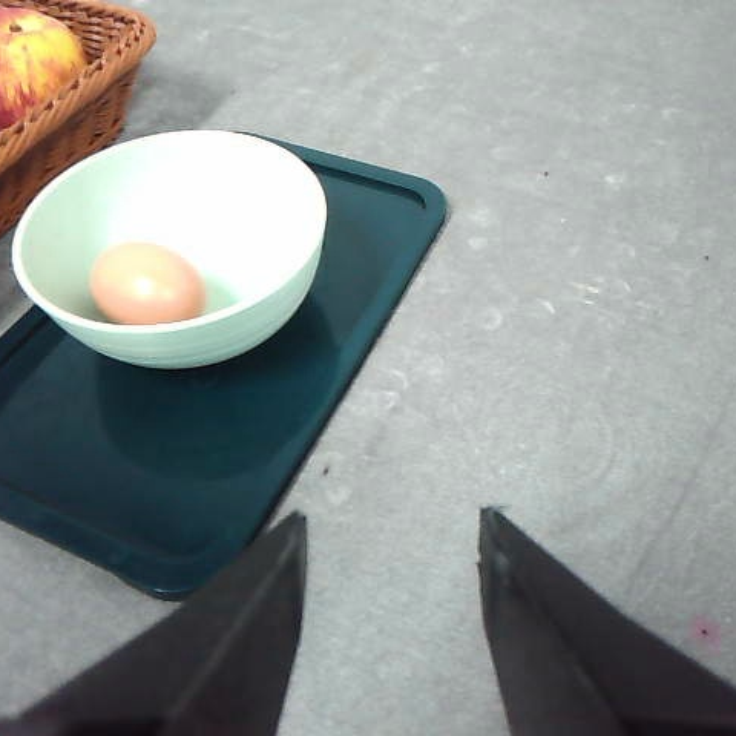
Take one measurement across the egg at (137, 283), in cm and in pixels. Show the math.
True size: about 4.8 cm
Opposite edges: (89, 283), (201, 283)
Apparent size = 201 - 89 = 112 px
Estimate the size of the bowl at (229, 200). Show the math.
True size: about 12.3 cm
Opposite edges: (13, 249), (321, 249)
Apparent size = 321 - 13 = 308 px
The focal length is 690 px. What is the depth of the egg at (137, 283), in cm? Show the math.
Depth = focal length * true size / apparent size = 690 * 4.8 / 112 = 29.6 cm
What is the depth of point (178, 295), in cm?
30.4
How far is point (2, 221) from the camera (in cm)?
38.1
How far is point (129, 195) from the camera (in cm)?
33.3
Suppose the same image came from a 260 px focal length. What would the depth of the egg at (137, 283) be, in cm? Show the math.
Depth = focal length * true size / apparent size = 260 * 4.8 / 112 = 11.1 cm
